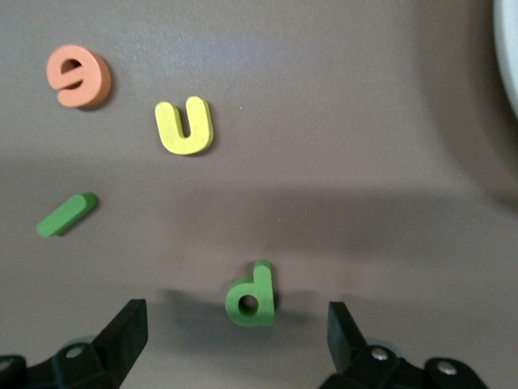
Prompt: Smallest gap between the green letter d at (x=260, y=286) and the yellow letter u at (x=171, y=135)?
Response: 59 mm

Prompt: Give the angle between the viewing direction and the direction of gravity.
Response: 12 deg

